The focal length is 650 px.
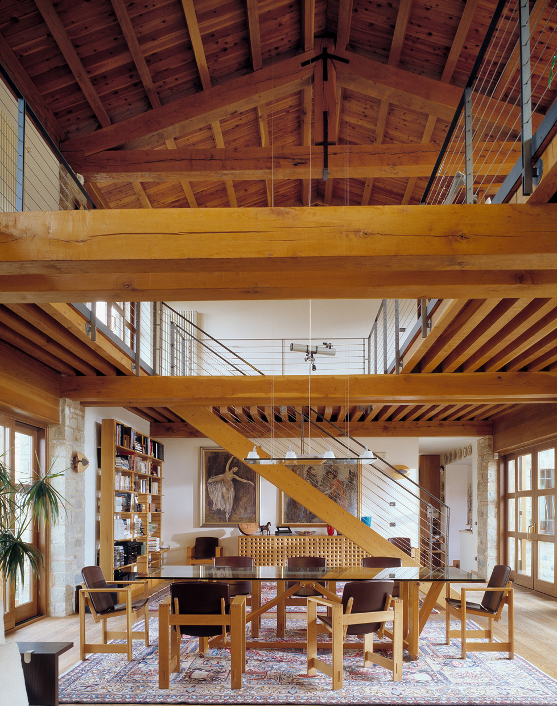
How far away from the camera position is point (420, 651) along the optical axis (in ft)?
19.3

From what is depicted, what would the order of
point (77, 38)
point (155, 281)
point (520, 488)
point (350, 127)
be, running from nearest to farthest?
point (155, 281)
point (77, 38)
point (350, 127)
point (520, 488)

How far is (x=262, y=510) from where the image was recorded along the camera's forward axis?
1198cm

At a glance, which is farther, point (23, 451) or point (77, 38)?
point (23, 451)

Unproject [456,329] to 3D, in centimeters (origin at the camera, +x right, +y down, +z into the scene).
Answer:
(160, -21, 580)

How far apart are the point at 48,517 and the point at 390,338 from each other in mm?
6750

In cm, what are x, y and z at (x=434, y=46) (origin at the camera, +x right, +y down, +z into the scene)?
(161, -316, 669)

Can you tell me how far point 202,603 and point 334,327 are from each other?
311 inches

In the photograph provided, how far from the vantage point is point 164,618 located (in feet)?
16.0

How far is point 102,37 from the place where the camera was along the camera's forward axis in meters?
6.20

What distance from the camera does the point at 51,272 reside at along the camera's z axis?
365 cm

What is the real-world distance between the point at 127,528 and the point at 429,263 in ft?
23.7

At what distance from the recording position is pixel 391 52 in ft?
22.8

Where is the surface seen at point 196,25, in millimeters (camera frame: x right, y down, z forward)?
(-809, -3215, 6358)

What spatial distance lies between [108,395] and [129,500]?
2.49m

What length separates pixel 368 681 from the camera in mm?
4971

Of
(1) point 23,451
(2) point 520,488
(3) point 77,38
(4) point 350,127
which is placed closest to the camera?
(3) point 77,38

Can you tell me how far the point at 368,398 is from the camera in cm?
778

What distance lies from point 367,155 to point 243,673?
5.44 meters

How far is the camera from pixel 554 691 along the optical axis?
4773 millimetres

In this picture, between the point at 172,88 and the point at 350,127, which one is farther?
the point at 350,127

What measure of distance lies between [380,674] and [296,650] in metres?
0.96

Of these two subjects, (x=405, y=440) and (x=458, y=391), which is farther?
(x=405, y=440)
